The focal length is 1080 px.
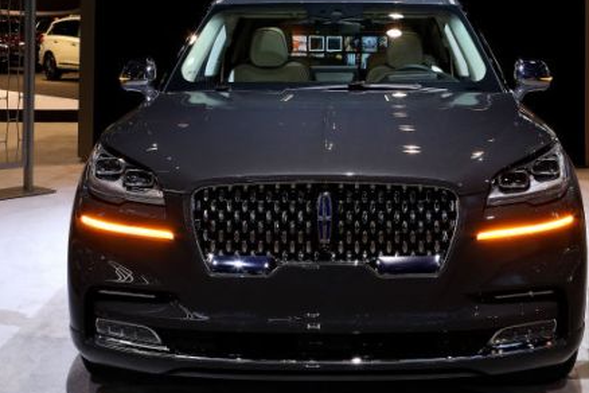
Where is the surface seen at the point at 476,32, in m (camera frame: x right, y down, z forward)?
(0.74, -0.66, 4.35)

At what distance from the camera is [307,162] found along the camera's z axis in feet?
9.95

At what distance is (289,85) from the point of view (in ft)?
13.3

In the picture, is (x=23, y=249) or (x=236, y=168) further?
(x=23, y=249)

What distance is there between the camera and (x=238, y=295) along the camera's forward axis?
292 centimetres

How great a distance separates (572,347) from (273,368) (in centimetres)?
86

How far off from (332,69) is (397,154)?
1.61 m

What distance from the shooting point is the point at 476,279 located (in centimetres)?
291

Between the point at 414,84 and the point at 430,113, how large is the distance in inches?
23.1

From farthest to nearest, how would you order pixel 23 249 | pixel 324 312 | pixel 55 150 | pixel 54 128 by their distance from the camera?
pixel 54 128
pixel 55 150
pixel 23 249
pixel 324 312

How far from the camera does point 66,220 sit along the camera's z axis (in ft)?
23.4

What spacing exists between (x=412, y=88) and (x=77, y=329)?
4.99 feet

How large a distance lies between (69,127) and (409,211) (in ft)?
39.9

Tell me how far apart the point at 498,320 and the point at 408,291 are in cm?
26

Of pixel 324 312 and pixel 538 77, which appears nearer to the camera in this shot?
pixel 324 312

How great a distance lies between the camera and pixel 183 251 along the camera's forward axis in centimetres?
297

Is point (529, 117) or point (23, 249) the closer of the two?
point (529, 117)

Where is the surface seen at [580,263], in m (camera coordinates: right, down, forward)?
(0.82, 0.19, 3.06)

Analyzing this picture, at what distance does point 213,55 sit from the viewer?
4.69 metres

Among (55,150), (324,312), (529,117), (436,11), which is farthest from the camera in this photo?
(55,150)

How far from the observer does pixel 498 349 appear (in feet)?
9.68

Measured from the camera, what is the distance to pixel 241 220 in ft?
9.81

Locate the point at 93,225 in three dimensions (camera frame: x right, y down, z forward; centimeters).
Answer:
(-57, 8, 313)
